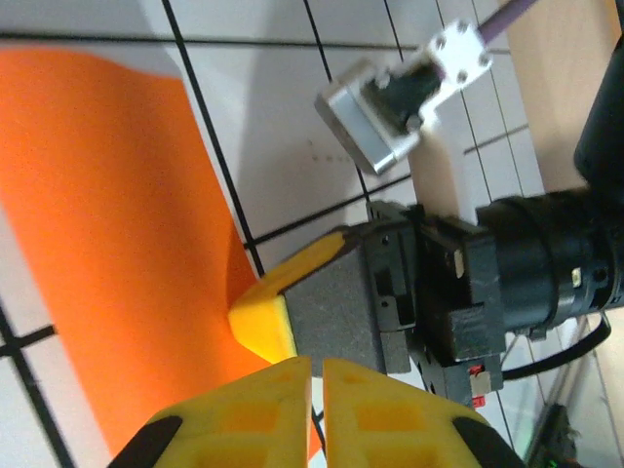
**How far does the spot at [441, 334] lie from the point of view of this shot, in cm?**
13.5 cm.

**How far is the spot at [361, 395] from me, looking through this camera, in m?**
0.072 m.

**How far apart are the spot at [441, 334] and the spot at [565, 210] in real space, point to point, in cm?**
7.8 cm.

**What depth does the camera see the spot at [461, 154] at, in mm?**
143 mm.

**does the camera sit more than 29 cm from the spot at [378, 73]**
No.

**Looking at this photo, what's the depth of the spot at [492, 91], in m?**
0.447 m.

